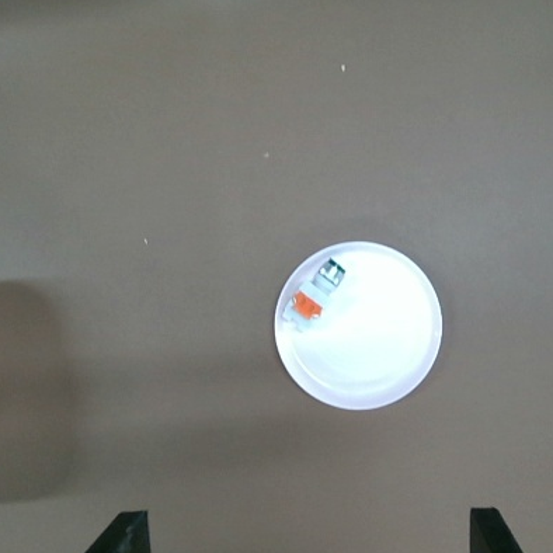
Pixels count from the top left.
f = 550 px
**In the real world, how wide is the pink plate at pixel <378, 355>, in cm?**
roughly 18.7 cm

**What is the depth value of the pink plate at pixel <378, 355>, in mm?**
roughly 618 mm

